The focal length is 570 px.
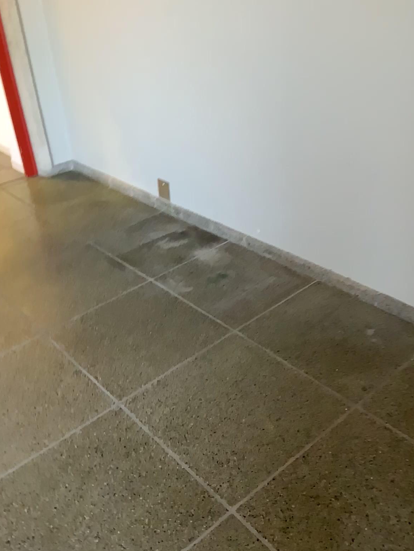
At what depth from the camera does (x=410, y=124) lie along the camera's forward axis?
231 cm

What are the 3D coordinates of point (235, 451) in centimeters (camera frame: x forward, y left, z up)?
(214, -10, -65)

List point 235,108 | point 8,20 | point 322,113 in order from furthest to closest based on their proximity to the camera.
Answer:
point 8,20, point 235,108, point 322,113

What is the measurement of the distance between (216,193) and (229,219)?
0.18 metres

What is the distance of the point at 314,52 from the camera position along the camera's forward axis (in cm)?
253

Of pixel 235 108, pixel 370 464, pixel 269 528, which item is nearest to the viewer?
pixel 269 528

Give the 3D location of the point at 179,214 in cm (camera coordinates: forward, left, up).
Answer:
(386, 19, 42)

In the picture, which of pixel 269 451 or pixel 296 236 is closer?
pixel 269 451

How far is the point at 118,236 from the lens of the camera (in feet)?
12.2

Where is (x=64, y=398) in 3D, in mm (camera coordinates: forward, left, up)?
(2458, 616, -530)

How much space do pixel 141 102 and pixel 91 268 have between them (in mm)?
1178

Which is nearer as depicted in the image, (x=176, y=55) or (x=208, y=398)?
(x=208, y=398)

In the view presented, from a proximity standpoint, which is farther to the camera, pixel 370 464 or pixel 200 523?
pixel 370 464

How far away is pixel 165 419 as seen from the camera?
2309 mm

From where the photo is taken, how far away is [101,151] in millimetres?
4381

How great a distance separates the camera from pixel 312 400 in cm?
234

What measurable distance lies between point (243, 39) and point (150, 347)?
1.61 metres

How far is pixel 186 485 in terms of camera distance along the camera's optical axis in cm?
203

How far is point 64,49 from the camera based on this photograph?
4259 mm

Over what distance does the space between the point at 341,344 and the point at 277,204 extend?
90cm

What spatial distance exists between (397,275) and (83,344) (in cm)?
154

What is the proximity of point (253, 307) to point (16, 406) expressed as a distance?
1.23 meters

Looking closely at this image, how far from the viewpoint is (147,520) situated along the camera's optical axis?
1.93m
